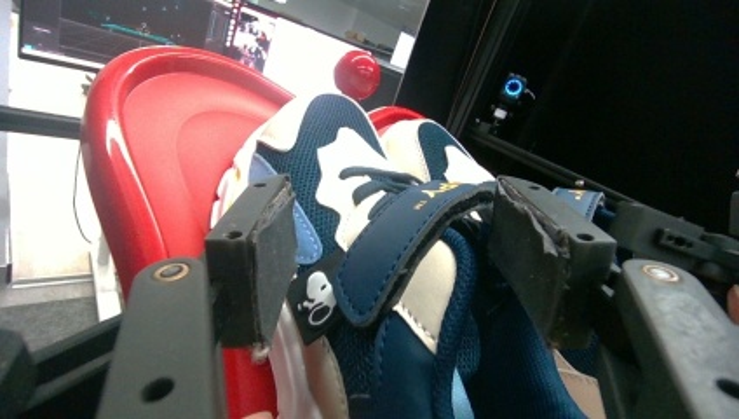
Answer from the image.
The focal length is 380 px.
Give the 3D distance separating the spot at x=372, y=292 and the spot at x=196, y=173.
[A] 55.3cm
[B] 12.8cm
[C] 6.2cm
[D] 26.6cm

B

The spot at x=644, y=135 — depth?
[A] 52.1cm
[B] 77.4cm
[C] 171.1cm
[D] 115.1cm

D

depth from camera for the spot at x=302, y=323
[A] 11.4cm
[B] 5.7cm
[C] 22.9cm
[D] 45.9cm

A

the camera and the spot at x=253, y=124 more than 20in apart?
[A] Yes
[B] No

B

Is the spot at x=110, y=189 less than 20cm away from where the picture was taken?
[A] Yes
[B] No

A

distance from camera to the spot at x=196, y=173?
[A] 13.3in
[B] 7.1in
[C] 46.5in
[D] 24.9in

B

